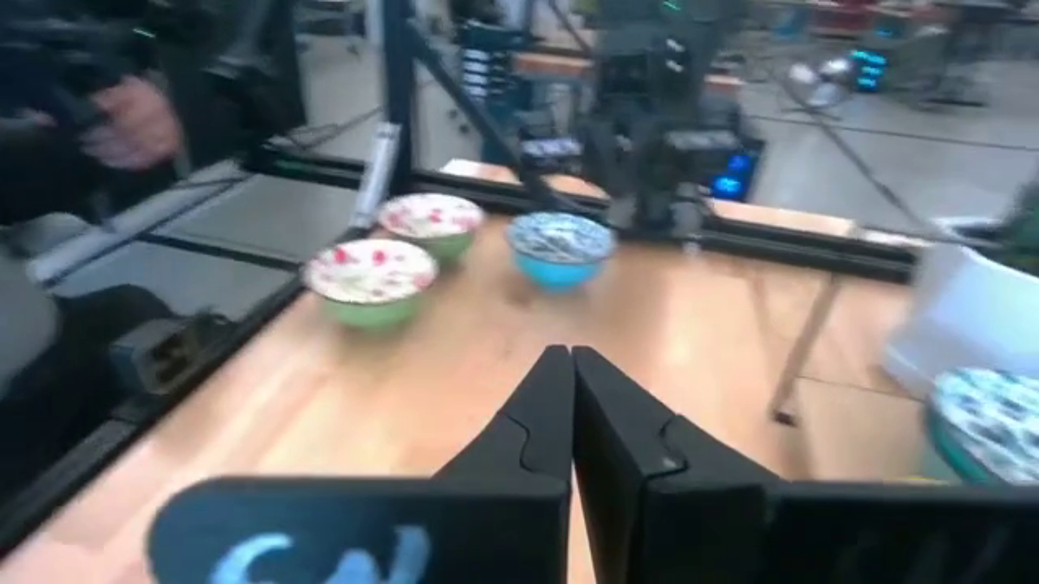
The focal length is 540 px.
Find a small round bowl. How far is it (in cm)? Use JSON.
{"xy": [369, 274], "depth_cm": 59.8}
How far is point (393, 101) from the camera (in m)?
0.792
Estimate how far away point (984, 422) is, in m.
0.300
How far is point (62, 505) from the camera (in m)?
0.358
